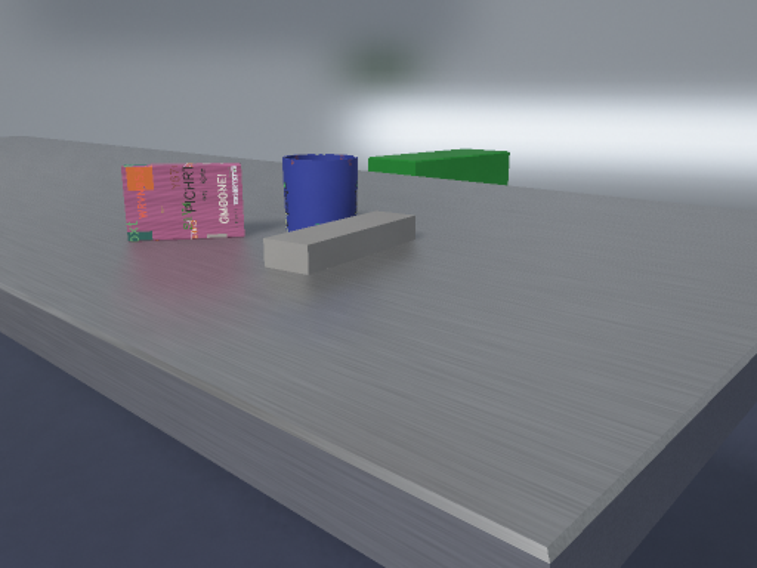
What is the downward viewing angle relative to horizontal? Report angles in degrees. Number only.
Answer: 16
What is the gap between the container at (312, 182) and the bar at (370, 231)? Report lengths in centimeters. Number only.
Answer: 1.4
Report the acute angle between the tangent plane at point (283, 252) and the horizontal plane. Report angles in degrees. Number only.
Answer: 90
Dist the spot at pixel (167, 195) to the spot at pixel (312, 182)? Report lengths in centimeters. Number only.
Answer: 9.6
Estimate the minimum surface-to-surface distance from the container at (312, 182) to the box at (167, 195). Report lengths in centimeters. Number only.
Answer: 2.9
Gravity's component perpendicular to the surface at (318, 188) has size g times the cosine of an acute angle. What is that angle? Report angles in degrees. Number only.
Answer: 89
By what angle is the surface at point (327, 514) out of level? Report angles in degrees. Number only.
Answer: 90
